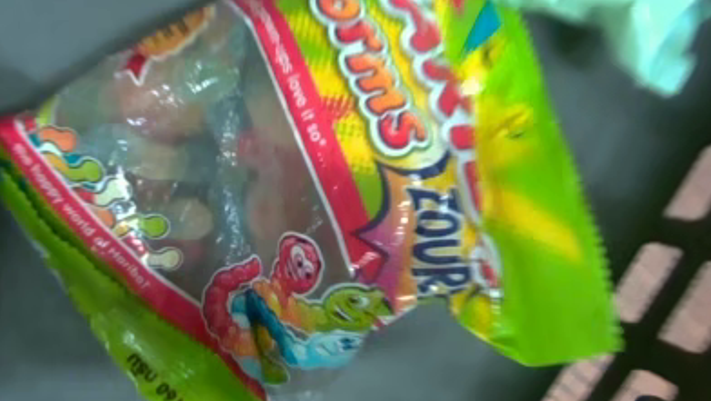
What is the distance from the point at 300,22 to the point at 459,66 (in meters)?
0.052

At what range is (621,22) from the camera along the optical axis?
0.167 m

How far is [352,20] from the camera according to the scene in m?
0.154

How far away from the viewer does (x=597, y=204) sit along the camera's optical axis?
0.684 ft

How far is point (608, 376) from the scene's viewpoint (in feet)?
0.580

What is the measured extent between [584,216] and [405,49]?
0.221ft

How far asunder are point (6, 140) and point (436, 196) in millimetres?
118

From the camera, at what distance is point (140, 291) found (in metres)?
0.167

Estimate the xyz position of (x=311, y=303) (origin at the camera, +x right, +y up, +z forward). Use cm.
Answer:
(-1.2, -2.8, 15.6)

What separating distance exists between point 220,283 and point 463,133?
0.267ft

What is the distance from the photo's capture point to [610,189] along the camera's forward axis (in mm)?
208

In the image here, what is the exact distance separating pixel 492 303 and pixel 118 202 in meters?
0.105

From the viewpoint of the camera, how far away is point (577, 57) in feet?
0.667

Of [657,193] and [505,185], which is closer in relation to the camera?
[505,185]

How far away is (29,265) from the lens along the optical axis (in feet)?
0.584

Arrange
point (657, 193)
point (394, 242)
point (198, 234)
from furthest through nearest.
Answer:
point (657, 193) → point (198, 234) → point (394, 242)

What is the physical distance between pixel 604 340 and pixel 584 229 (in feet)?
0.097

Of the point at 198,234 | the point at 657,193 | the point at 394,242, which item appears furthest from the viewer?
the point at 657,193

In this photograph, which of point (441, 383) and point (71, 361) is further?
point (441, 383)

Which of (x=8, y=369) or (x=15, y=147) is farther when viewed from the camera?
(x=8, y=369)

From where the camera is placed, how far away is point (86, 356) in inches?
7.24

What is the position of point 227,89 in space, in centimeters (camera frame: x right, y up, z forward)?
(-3.4, 2.9, 15.4)

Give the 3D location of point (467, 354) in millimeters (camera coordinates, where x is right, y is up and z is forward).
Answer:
(38, -53, 205)
